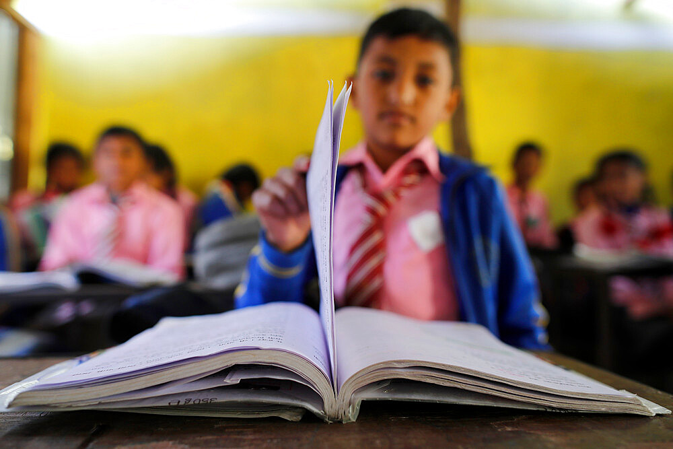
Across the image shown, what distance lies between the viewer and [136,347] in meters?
0.42

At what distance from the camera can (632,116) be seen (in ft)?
16.3

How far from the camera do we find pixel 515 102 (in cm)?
484

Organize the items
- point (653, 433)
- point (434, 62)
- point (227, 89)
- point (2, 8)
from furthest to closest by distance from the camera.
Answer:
point (227, 89), point (2, 8), point (434, 62), point (653, 433)

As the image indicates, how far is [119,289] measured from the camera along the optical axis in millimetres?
1258

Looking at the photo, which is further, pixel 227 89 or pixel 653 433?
pixel 227 89

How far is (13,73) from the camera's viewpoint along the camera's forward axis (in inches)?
161

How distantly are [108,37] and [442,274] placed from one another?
4.78 m

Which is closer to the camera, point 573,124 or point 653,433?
point 653,433

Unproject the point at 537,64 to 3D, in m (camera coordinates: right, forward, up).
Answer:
(2.07, 4.85, 1.64)

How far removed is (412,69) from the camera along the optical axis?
85cm

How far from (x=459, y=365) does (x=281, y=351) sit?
0.41 ft

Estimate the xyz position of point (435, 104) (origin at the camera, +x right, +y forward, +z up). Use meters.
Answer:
(0.18, 0.88, 0.23)

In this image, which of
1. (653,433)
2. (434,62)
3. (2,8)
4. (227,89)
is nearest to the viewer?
(653,433)

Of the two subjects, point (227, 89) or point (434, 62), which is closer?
point (434, 62)

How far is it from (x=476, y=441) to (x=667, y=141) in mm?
5915

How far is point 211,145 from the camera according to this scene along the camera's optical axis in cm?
458

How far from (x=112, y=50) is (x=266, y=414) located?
5029mm

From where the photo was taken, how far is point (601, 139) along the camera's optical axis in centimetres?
492

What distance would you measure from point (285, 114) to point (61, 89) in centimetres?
209

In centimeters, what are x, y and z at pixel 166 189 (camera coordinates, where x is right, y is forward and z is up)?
(-138, 382, 28)

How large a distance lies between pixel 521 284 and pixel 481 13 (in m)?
4.75

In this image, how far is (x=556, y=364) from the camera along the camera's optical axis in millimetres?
500
